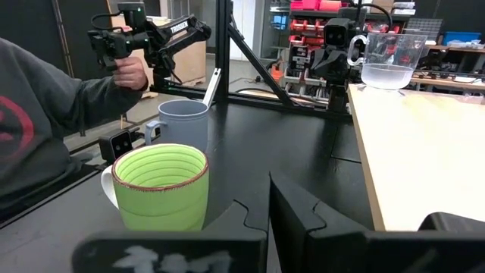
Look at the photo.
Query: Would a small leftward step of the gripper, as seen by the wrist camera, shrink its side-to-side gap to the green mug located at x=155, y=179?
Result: yes
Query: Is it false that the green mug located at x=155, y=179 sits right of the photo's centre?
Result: yes
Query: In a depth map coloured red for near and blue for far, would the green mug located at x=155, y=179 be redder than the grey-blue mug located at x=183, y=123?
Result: yes
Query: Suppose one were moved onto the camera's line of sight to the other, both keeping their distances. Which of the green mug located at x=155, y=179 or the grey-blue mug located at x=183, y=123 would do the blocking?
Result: the green mug
